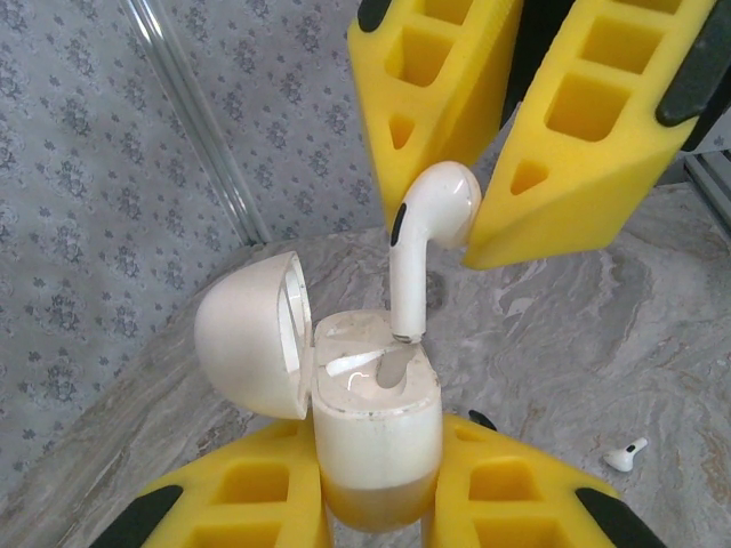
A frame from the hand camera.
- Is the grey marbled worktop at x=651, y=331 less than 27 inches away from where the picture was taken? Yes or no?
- yes
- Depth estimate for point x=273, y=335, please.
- It's about 2.4 inches away.
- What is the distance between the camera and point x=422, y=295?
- Depth: 3.0 inches.
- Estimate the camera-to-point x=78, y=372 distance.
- 22.1 inches, roughly.
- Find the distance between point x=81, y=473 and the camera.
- Roughly 17.5 inches from the viewpoint.
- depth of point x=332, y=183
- Maybe 31.2 inches.
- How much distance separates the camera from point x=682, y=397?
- I'd say 12.6 inches.
